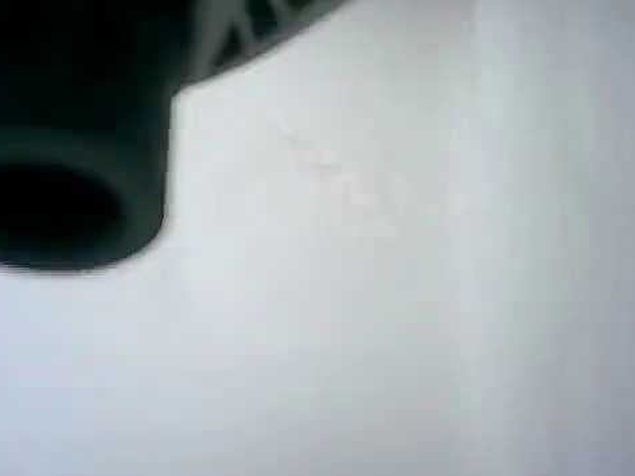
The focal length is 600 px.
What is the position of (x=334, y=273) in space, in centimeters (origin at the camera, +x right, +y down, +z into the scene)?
(0.6, 1.4, 23.0)

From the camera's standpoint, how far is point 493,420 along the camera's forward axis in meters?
0.234

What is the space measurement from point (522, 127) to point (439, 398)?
0.108 metres

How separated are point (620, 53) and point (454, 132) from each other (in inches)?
2.52

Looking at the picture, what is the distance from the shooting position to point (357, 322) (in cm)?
23.2

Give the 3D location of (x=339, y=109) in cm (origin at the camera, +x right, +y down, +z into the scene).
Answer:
(0.8, -4.7, 22.1)

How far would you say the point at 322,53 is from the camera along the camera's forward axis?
0.219 metres

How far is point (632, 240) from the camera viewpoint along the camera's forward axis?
8.74 inches

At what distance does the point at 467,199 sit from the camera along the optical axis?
0.223 m

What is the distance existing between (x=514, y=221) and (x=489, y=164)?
2.3 centimetres

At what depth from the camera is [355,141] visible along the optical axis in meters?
0.223

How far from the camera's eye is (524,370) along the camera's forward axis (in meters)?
0.231

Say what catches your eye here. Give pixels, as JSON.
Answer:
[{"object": "black sleeve", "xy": [35, 166]}]

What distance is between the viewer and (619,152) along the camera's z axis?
218 mm

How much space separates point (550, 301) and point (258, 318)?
0.367ft
